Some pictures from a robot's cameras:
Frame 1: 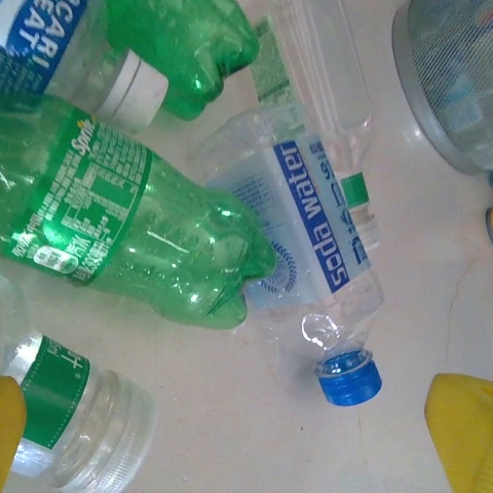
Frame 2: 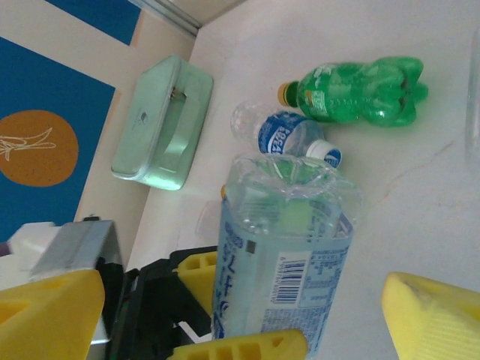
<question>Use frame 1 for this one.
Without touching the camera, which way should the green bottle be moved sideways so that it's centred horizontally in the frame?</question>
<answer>right</answer>
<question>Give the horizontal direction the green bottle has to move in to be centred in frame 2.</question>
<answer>left</answer>
